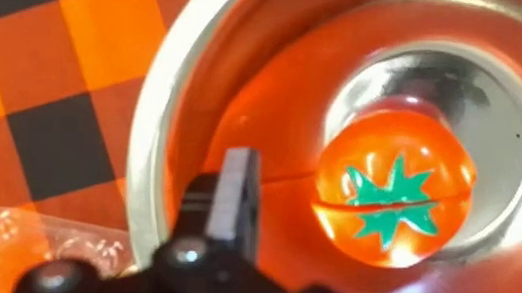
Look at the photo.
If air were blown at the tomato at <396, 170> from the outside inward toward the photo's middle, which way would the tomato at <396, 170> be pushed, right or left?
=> left
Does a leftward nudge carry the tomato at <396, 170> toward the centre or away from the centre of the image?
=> toward the centre
